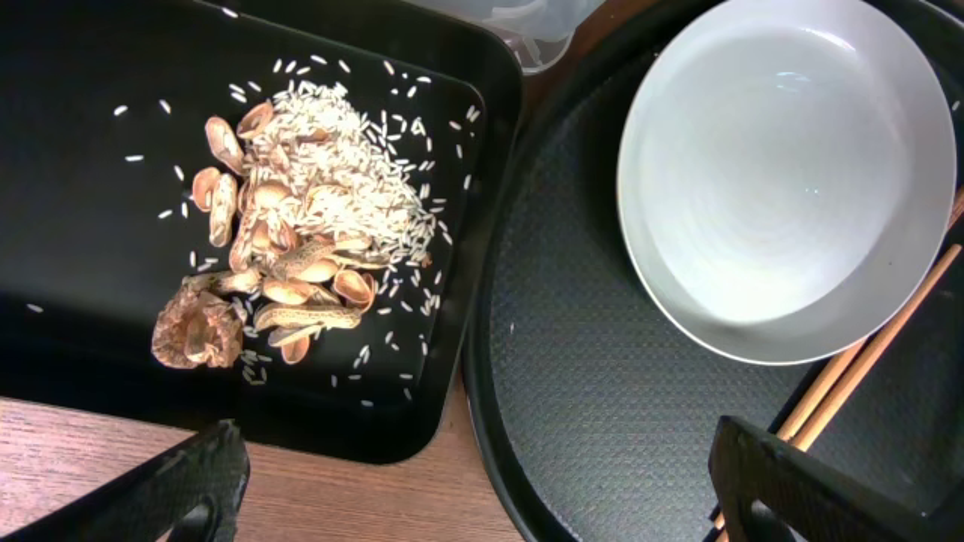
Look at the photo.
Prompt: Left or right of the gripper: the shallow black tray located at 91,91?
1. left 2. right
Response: 1.

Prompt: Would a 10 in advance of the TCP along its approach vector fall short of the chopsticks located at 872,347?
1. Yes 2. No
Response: 2.

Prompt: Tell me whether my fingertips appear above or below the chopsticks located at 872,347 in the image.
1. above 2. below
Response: 2.

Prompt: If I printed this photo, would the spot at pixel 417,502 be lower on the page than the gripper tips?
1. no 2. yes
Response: 2.

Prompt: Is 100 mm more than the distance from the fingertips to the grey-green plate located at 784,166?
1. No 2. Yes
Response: 1.

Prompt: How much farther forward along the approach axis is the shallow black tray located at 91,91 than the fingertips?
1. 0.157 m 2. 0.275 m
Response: 1.

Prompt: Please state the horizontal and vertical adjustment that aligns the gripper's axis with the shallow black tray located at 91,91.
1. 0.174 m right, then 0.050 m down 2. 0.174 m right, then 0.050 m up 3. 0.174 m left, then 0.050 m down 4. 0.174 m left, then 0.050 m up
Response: 4.

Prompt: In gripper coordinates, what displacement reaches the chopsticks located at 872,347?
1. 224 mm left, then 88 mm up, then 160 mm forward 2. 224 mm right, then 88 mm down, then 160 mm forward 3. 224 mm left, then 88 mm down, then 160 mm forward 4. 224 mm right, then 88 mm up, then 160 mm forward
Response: 2.

